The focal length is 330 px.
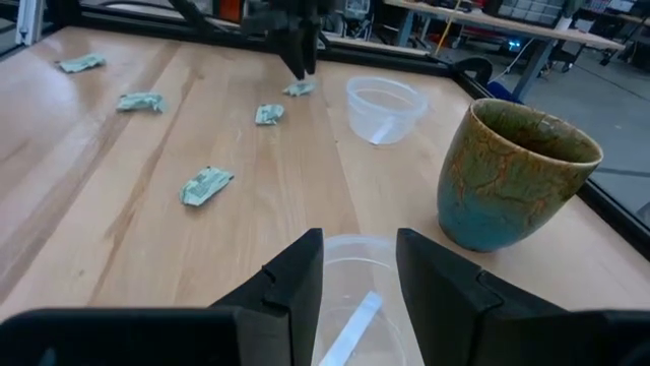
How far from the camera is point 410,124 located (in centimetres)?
41.6

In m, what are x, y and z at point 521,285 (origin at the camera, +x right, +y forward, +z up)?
(0.164, 0.276, -0.084)

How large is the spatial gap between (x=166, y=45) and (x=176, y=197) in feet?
1.32

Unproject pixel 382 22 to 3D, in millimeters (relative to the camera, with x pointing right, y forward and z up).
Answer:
(496, 2923, 1446)

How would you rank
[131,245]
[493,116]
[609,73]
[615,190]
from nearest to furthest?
1. [131,245]
2. [493,116]
3. [615,190]
4. [609,73]

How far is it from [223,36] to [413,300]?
0.62 m

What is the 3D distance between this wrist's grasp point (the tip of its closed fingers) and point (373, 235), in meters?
0.19

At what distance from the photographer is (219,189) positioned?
0.985 ft

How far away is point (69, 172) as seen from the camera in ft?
0.93

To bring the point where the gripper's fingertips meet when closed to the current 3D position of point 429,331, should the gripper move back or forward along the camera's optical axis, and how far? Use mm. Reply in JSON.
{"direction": "back", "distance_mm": 28}

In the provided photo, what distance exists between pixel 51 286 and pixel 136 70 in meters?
0.35

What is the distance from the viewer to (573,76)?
4235 millimetres

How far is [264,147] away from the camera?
0.37 metres

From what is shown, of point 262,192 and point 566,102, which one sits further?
point 566,102

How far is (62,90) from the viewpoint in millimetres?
385

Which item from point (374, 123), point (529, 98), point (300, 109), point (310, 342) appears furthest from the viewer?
point (529, 98)

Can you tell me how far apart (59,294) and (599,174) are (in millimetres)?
2959

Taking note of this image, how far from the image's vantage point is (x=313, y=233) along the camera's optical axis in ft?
0.34

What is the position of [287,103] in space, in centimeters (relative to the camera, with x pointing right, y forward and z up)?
(-5.5, 46.7, 11.6)

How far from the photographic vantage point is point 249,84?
1.608 ft

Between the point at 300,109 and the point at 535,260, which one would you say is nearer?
the point at 535,260

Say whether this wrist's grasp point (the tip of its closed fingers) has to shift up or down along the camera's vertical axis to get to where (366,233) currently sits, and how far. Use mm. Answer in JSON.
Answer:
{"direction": "down", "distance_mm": 24}

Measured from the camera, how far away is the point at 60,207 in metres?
0.25

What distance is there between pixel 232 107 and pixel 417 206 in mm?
264

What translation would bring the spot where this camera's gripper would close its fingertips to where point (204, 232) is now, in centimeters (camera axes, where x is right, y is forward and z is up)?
(-10.7, 15.0, -1.8)

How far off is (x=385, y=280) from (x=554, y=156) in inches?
7.11
